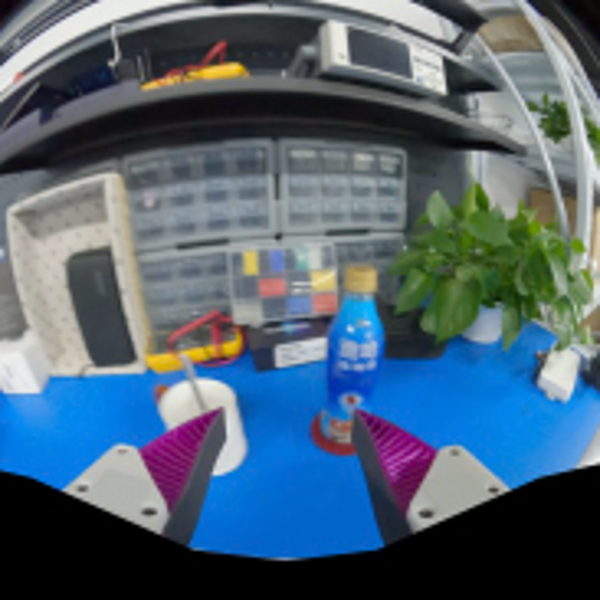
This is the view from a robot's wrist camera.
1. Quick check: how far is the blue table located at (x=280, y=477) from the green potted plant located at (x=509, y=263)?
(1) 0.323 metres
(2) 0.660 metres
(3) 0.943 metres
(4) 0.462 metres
4
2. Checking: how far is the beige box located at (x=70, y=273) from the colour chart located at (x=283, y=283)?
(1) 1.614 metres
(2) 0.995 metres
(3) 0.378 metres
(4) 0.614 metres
3
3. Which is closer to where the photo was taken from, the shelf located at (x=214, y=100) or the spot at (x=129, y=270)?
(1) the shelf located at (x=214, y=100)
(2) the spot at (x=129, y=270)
1
